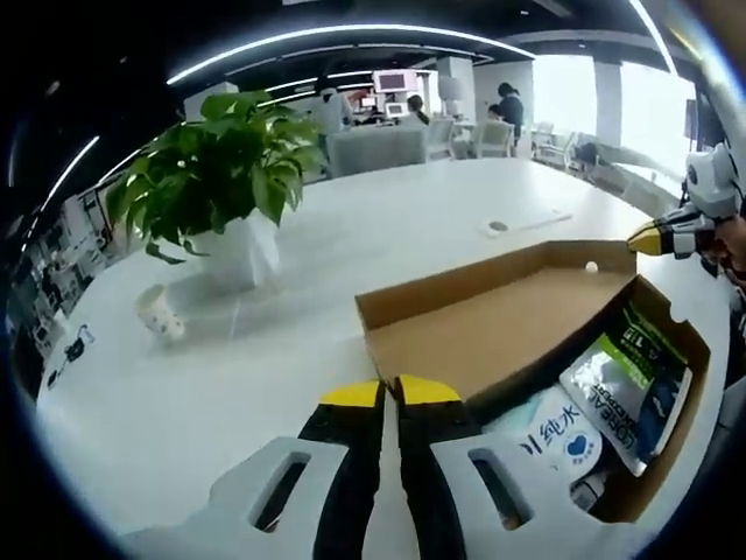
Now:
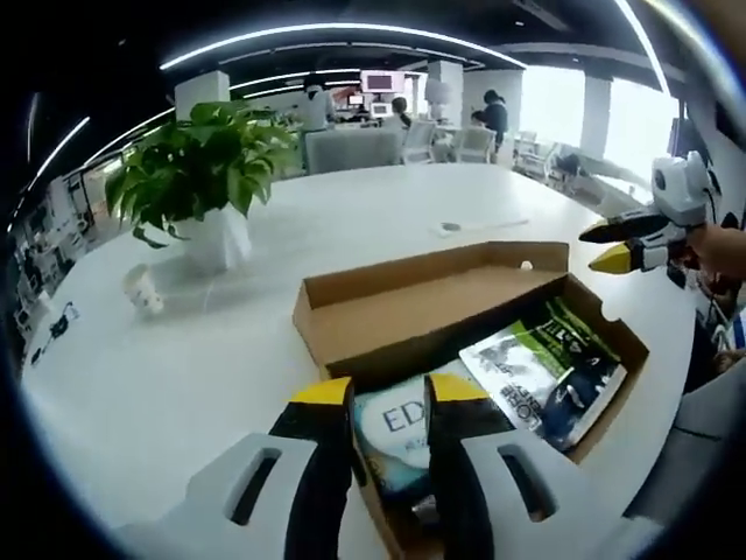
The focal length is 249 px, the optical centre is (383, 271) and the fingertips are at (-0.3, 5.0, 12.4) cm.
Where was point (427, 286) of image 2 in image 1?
[491, 296]
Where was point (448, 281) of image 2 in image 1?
[513, 289]
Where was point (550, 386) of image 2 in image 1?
[639, 399]
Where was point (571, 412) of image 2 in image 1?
[657, 423]
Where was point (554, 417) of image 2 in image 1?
[645, 430]
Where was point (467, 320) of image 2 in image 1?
[564, 342]
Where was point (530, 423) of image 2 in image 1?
[627, 442]
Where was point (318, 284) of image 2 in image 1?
[372, 301]
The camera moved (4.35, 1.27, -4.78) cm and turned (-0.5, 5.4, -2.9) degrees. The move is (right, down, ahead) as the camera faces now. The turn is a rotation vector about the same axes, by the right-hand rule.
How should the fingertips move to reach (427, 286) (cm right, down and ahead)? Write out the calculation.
Same point in image 1: (491, 296)
Lens distortion: too large to triangulate
Depth ≈ 32.9 cm
Right of the camera = (x - centre x) · depth / focal length = (427 - 383) · 32.9 / 249 = 5.8 cm
Down from the camera = (y - centre y) · depth / focal length = (286 - 271) · 32.9 / 249 = 2.0 cm
Offset = (right, down, depth) - fingertips = (5.8, 2.0, 32.9) - (-0.3, 5.0, 12.4) = (6.1, -3.0, 20.5) cm
Would closing now pinch that exact spot? no
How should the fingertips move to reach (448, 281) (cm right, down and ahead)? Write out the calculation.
Same point in image 1: (513, 289)
Lens distortion: too large to triangulate
Depth ≈ 33.3 cm
Right of the camera ≈ 8.9 cm
Down from the camera ≈ 1.5 cm
Offset = (right, down, depth) - fingertips = (8.9, 1.5, 33.3) - (-0.3, 5.0, 12.4) = (9.2, -3.5, 20.9) cm
Would closing now pinch that exact spot? no
